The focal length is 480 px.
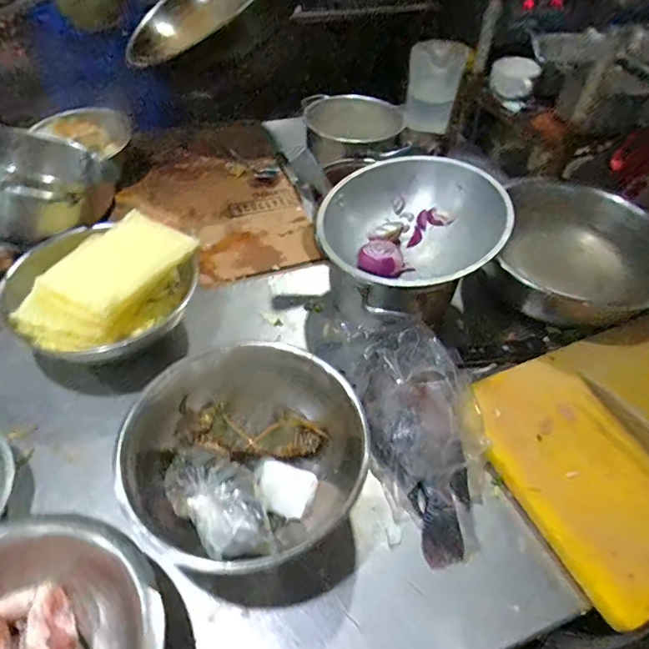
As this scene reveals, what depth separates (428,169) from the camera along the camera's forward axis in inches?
29.00

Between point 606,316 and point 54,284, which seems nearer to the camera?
point 54,284

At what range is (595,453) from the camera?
0.601m

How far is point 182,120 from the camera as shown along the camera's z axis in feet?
3.694

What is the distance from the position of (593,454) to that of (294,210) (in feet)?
2.161

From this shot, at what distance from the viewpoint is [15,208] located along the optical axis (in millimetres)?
700

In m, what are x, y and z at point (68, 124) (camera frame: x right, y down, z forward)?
(-0.539, -0.421, 1.003)

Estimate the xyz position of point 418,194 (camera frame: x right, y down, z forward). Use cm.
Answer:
(14.5, -20.0, 73.4)

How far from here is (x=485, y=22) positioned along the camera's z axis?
96.8 centimetres

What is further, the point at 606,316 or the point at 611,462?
the point at 606,316

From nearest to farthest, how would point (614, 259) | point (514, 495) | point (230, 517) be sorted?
point (230, 517), point (514, 495), point (614, 259)

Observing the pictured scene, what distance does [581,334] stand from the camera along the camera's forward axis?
2.515 feet

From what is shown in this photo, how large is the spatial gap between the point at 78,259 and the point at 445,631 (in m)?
0.622

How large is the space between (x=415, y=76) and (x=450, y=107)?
113 millimetres

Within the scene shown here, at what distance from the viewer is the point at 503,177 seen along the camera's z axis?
1233 mm

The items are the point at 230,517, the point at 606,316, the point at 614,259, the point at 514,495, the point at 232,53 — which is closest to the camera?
the point at 230,517

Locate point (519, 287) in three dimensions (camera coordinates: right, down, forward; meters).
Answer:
(0.298, -0.057, 0.728)

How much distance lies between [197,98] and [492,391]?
91.5cm

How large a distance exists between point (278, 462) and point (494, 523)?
26.3cm

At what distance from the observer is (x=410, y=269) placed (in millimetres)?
697

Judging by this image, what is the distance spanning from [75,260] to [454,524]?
0.583 meters

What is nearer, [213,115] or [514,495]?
[514,495]

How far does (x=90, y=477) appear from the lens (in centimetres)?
56.3
